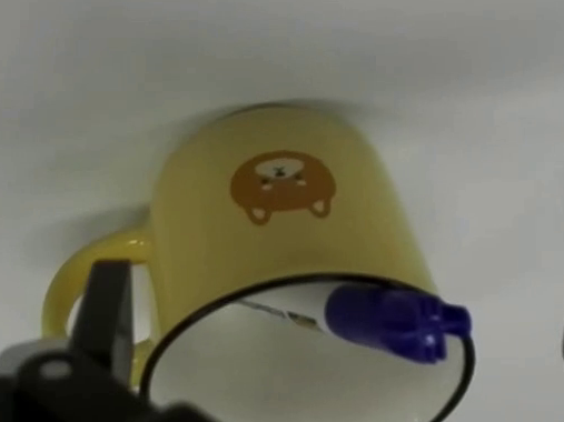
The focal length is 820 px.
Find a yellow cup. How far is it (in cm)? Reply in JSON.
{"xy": [282, 233], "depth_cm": 21.9}
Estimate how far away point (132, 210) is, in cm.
29.9
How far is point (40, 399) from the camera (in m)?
0.109
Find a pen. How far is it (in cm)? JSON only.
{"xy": [391, 322], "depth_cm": 19.3}
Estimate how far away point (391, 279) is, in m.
0.207
